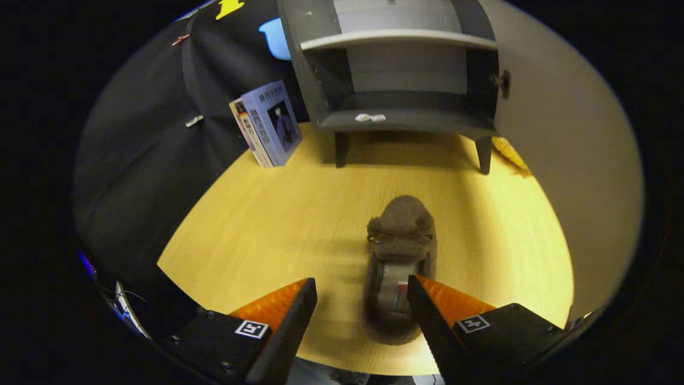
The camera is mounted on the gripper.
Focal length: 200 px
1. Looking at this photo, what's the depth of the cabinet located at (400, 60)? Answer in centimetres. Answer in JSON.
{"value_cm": 41.2}
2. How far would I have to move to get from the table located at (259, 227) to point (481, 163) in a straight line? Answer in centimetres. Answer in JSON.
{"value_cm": 49.3}
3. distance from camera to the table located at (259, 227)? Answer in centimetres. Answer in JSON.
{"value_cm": 36.8}
